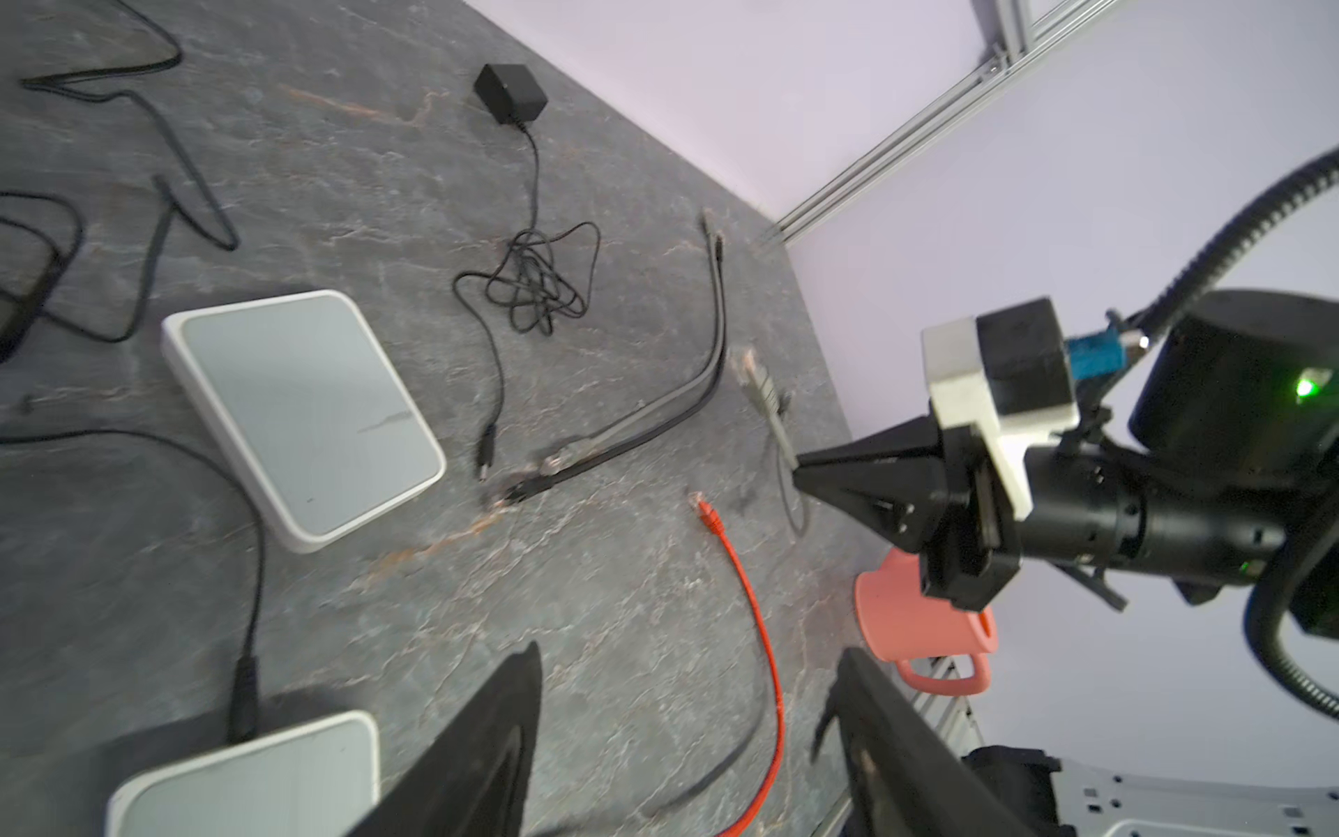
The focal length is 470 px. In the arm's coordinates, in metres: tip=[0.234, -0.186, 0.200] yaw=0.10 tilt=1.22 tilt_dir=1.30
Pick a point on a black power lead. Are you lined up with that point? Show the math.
Black power lead: at (244, 702)
Spot straight below the gripper: (380, 724)
Offset right in the image ≈ -0.046 m
Offset up in the image ≈ 0.005 m
Image right, in the arm's axes = (cos(yaw), sin(yaw)) = (cos(0.10), sin(0.10)) = (0.995, 0.100)
Image up, in the arm's axes = (-sin(yaw), cos(yaw)) = (-0.100, 0.995)
Move = offset right × image right + offset up × image up = -0.046 × (0.995, 0.100) + 0.005 × (-0.100, 0.995) = (-0.046, 0.000) m
Target = tip + move = (0.234, -0.186) + (-0.046, 0.000) = (0.188, -0.186) m
Length of the move = √((-0.046)² + 0.000²) = 0.046 m
Lined up (within 0.02 m)? 0.046 ≥ 0.02, so no
